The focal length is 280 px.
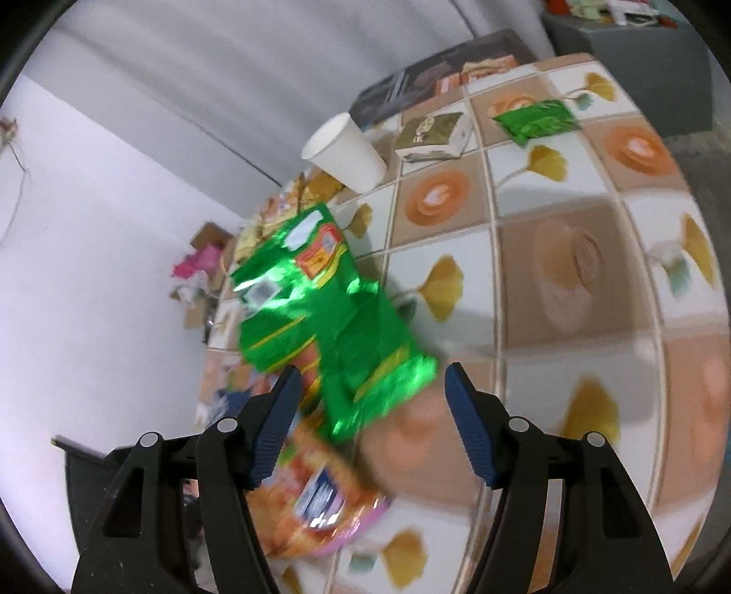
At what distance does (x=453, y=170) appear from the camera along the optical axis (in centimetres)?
24.5

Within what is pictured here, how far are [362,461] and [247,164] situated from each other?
1366mm

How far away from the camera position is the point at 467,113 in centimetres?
25.8

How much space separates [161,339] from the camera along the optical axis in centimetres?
118.2

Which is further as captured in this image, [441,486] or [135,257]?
[135,257]

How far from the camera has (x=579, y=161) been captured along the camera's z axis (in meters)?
0.158

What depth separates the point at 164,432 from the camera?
41.89 inches

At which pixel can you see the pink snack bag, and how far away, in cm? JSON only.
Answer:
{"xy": [320, 494], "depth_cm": 15.9}

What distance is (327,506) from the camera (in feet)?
0.500

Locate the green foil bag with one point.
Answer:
[338, 320]

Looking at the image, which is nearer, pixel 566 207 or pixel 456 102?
pixel 566 207

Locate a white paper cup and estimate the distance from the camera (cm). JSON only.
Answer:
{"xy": [347, 153], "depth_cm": 28.4}

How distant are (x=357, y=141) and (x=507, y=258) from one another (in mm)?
217

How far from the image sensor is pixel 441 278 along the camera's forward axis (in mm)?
207

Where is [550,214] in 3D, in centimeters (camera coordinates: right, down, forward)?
(12.6, -6.1, 16.4)

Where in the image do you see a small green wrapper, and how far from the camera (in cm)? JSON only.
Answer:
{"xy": [537, 121], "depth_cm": 18.1}

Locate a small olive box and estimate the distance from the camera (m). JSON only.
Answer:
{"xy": [432, 135], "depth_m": 0.246}

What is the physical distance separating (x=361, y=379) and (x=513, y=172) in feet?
0.668

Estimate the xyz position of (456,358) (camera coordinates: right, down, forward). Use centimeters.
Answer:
(5.3, 3.7, 17.2)

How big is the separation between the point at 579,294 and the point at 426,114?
294 millimetres

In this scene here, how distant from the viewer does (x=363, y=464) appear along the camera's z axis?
17.9 cm

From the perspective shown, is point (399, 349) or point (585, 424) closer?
point (585, 424)
